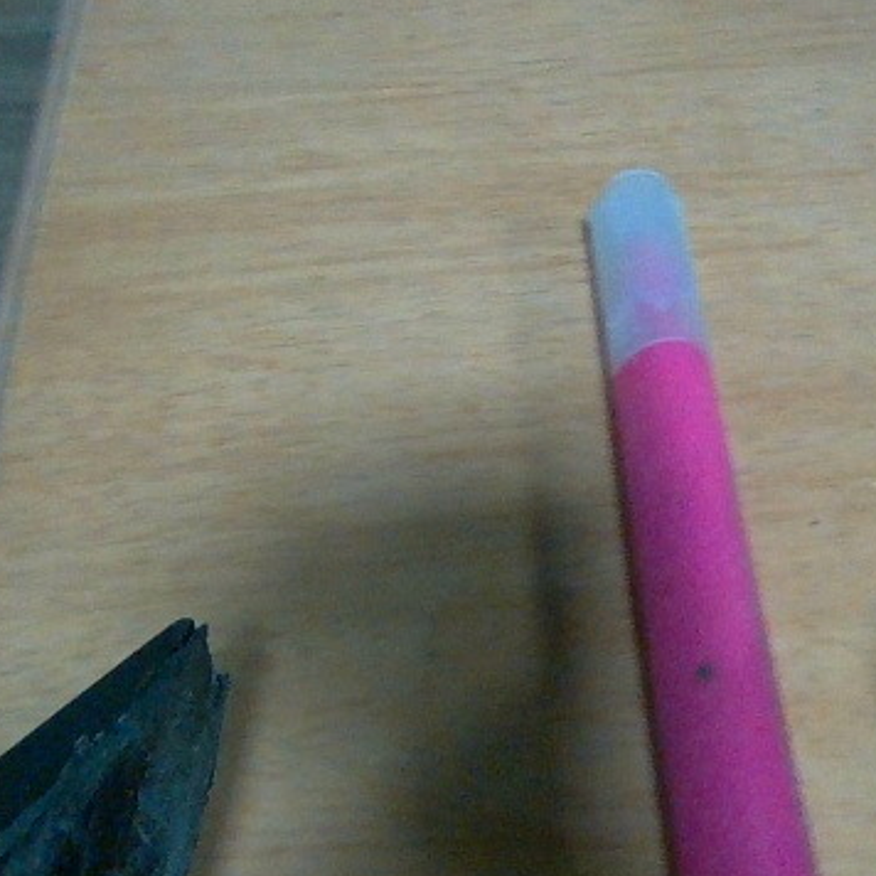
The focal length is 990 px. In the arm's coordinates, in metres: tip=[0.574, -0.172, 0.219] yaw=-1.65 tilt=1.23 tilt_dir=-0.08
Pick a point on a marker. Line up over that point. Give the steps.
Marker: pixel (702, 653)
Spot straight below the gripper: (590, 763)
Error right in the image ~ 0.012 m
Error up in the image ~ 0.008 m
Image right, in the arm's axes = (cos(yaw), sin(yaw)) = (cos(-1.65), sin(-1.65)) = (-0.079, -0.997)
Image up, in the arm's axes = (-sin(yaw), cos(yaw)) = (0.997, -0.079)
Move = error right * image right + error up * image up = 0.012 * (-0.079, -0.997) + 0.008 * (0.997, -0.079) = (0.007, -0.013) m
Goal = tip + move = (0.574, -0.172) + (0.007, -0.013) = (0.581, -0.185) m
Distance to move = sqrt(0.007**2 + (-0.013)**2) = 0.015 m
Lined up before moving (within 0.02 m)? 0.015 < 0.02, so yes
